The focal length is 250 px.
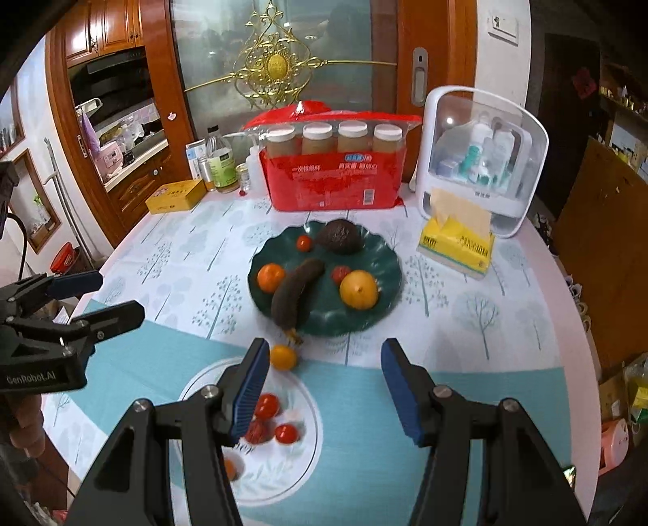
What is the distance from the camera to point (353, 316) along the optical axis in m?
0.342

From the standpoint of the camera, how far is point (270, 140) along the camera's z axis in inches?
15.55

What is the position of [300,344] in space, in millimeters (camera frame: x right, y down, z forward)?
(-32, 84, 307)

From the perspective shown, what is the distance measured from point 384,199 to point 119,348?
24.00 inches

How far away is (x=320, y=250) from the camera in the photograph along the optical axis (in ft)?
1.431

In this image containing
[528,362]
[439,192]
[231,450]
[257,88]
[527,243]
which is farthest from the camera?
[257,88]

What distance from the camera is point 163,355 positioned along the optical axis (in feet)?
1.038

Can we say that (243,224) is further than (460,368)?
Yes

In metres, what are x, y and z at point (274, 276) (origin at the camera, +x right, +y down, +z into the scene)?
(-0.074, -0.002, 0.361)

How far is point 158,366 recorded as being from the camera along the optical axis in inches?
11.97

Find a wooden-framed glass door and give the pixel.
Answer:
(284, 53)

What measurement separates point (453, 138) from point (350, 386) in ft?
1.596

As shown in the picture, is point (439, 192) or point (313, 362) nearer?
point (313, 362)

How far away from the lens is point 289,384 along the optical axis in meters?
0.291

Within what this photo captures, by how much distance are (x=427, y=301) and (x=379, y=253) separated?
11.4 cm

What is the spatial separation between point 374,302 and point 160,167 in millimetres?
1759

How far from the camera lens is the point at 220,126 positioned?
1.935 feet

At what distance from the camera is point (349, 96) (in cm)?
51.2
